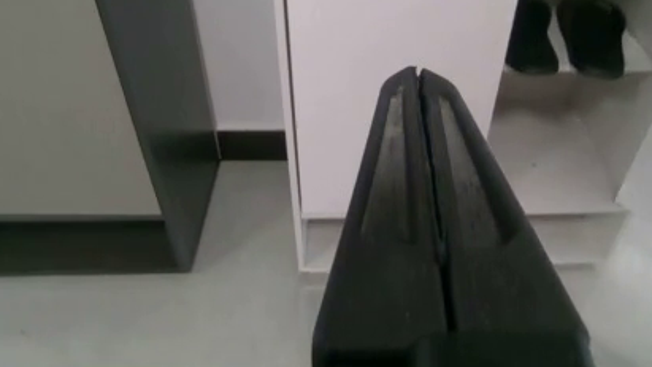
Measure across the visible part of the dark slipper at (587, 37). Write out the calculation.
Real size ~ 8.0 cm
Endpoints: (563, 37), (621, 37)
Apparent size = 621 - 563 = 58 px
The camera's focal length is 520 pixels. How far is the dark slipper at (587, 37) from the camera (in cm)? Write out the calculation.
Depth = focal length * real size / apparent size = 520 * 8.0 / 58 = 71.7 cm
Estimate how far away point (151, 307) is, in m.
0.833
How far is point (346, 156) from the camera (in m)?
0.726
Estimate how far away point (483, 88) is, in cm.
66.1
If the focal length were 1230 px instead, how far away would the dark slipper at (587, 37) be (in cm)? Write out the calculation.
Depth = focal length * real size / apparent size = 1230 * 8.0 / 58 = 169.7 cm
